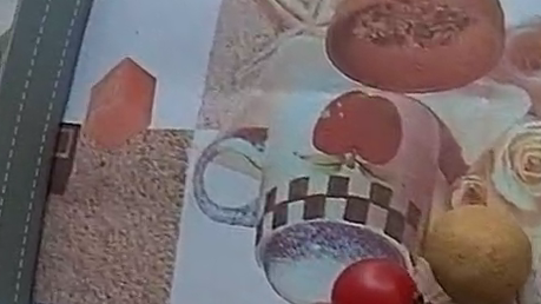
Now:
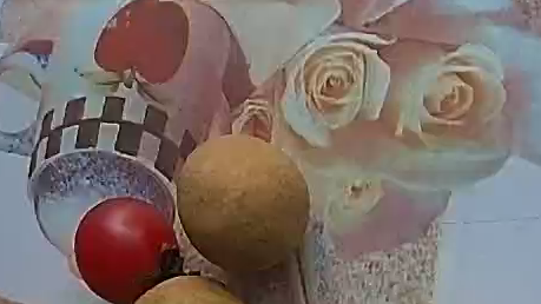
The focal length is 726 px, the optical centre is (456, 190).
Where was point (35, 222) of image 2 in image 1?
[266, 282]
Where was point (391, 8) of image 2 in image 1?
out of view
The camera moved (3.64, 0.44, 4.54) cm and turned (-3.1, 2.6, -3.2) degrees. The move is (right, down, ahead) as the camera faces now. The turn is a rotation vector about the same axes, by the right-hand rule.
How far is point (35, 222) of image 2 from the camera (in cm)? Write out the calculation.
Same point in image 1: (266, 282)
Lens distortion: too large to triangulate
Estimated depth: about 15.1 cm
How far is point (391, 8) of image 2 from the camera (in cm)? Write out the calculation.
Same point in image 1: out of view, so can't triangulate
Estimated depth: about 14.3 cm
